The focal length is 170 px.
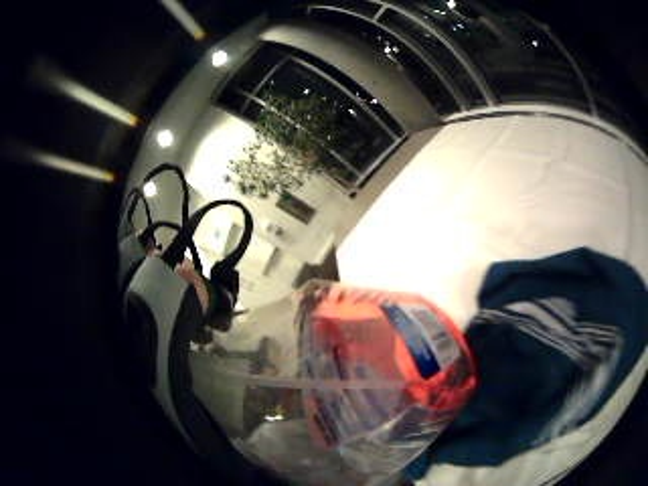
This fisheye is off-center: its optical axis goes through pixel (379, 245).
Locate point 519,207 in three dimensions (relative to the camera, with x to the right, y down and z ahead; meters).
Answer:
(0.277, -0.075, 0.247)

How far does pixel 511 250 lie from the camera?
0.227 m

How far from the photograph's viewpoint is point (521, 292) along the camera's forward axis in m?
0.166

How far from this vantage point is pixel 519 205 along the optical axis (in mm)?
248

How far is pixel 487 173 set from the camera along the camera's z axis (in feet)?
1.162

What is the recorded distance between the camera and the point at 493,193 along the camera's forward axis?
0.314m

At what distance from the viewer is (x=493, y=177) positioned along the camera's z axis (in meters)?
0.331

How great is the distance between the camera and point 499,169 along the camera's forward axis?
1.065 ft

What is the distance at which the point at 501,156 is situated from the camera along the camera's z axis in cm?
33.3

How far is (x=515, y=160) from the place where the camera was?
291mm
